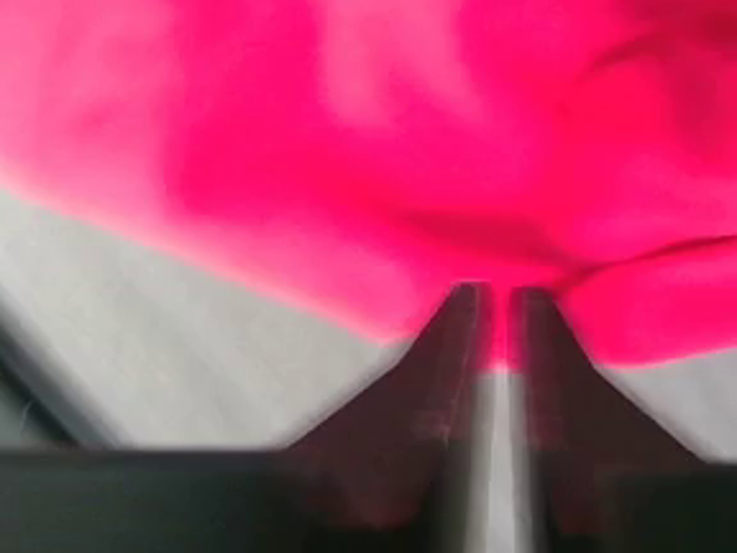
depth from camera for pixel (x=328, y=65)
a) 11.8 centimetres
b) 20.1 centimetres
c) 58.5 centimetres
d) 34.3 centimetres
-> b) 20.1 centimetres
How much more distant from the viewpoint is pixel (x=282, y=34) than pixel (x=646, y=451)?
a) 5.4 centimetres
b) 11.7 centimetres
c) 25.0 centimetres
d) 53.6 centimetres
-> b) 11.7 centimetres
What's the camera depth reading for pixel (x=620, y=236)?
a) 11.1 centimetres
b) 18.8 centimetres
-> b) 18.8 centimetres
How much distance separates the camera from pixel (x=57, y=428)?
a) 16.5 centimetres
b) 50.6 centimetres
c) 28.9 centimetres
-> c) 28.9 centimetres
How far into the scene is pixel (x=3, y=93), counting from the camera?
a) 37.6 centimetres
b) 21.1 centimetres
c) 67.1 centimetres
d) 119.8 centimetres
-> b) 21.1 centimetres
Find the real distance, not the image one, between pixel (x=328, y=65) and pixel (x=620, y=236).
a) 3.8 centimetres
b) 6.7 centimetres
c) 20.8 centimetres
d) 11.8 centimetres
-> b) 6.7 centimetres
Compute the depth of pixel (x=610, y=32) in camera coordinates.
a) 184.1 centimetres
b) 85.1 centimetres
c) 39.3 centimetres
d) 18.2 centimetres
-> d) 18.2 centimetres
